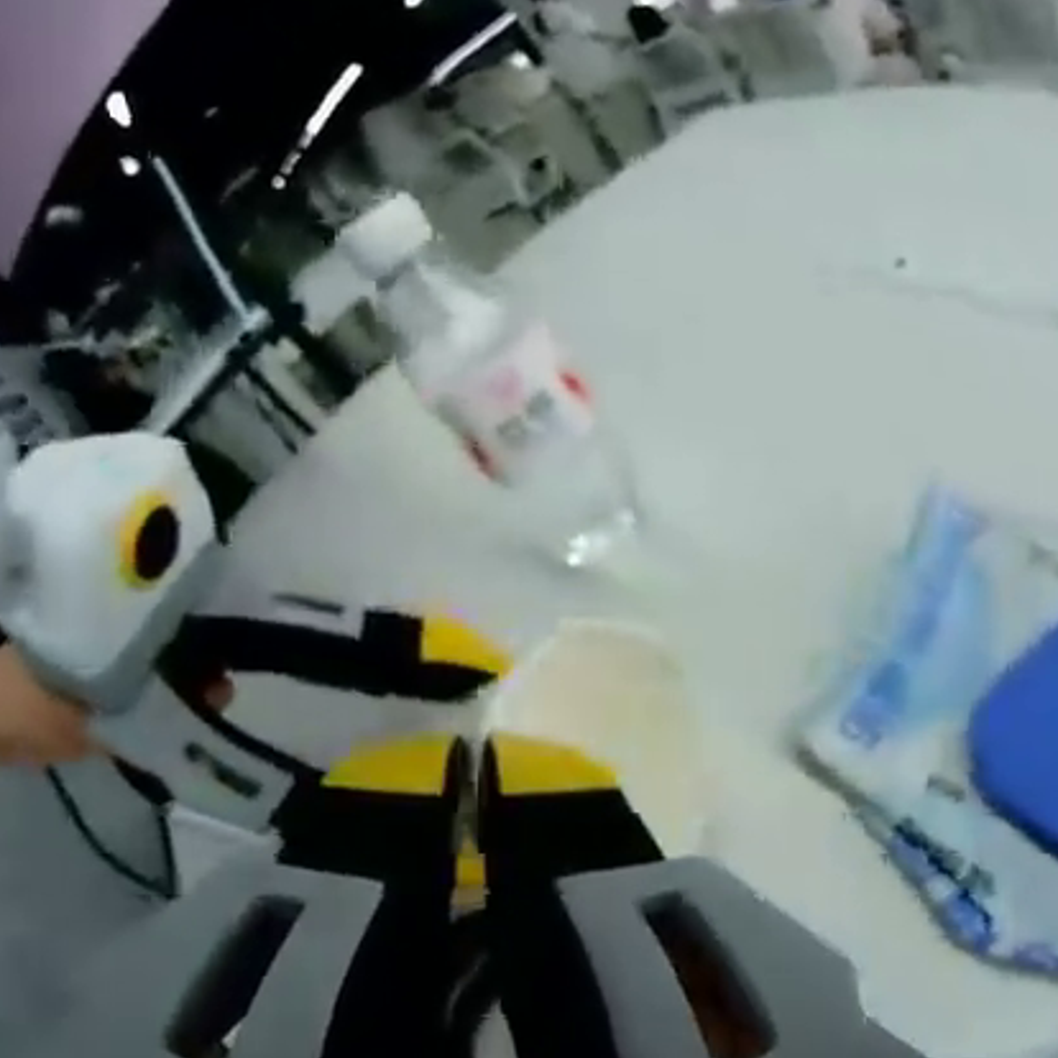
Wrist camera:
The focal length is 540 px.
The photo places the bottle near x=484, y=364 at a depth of 18.2cm.
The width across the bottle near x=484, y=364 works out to 5.0cm.
